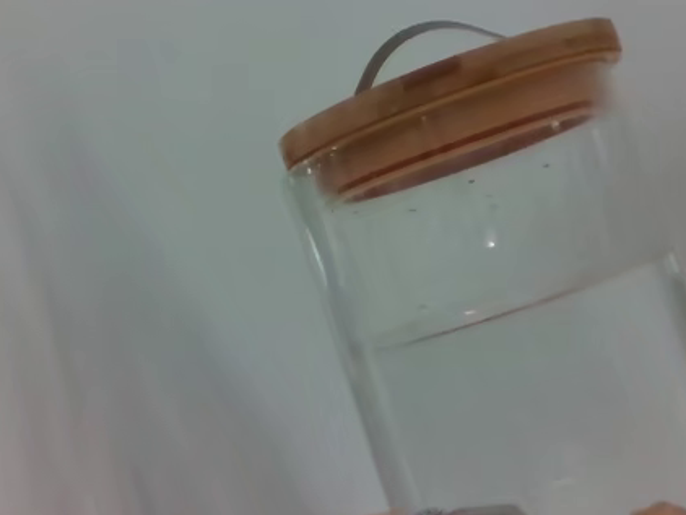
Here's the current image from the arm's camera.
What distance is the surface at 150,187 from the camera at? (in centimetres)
94.5 centimetres
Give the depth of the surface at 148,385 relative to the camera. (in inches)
41.8 inches
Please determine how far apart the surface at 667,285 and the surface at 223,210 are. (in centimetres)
54.8 centimetres
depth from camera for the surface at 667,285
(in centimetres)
38.0 centimetres
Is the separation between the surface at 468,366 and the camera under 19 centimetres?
no
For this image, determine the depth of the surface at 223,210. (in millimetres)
875 millimetres
